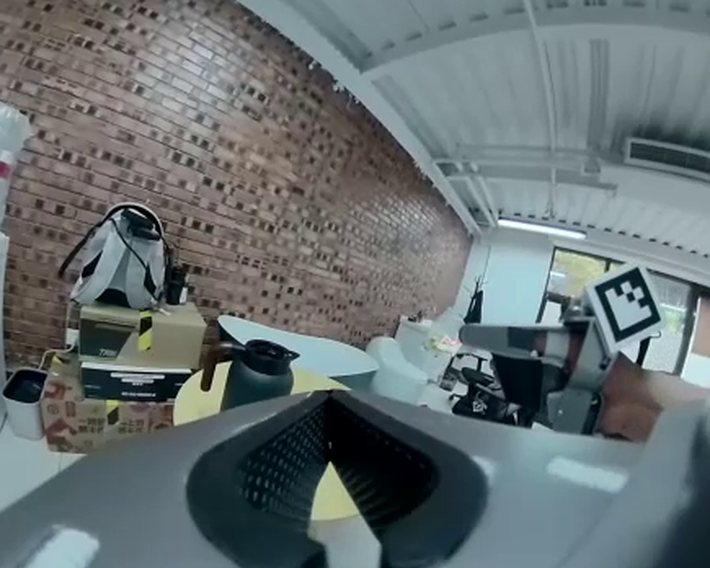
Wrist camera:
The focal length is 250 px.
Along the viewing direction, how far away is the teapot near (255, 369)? 1.4 feet.
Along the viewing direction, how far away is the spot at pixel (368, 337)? 8.3 feet.
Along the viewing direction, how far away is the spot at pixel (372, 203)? 6.8 feet.
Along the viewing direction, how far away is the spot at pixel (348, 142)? 5.6 feet.
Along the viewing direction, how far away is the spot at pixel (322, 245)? 5.9 feet.
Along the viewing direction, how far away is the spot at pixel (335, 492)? 1.3 feet.
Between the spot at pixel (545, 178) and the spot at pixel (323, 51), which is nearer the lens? The spot at pixel (323, 51).
